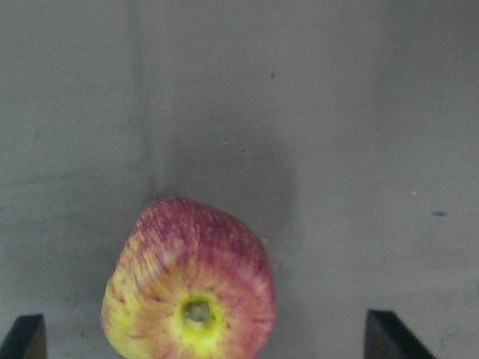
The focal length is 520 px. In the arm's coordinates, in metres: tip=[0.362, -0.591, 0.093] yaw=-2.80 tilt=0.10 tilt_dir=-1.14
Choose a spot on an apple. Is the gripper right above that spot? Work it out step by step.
Apple: pixel (189, 299)
Where the gripper would land: (198, 300)
Error right in the image ≈ -0.002 m
Error up in the image ≈ 0.000 m
Image right, in the arm's axes = (cos(yaw), sin(yaw)) = (cos(-2.80), sin(-2.80)) = (-0.942, -0.335)
Image up, in the arm's axes = (-sin(yaw), cos(yaw)) = (0.335, -0.942)
Move = error right * image right + error up * image up = -0.002 * (-0.942, -0.335) + 0.000 * (0.335, -0.942) = (0.002, 0.001) m
Target = tip + move = (0.362, -0.591) + (0.002, 0.001) = (0.364, -0.590) m
Length of the move = sqrt(0.002^2 + 0.001^2) = 0.002 m
Lined up (within 0.02 m)? 0.002 < 0.02, so yes
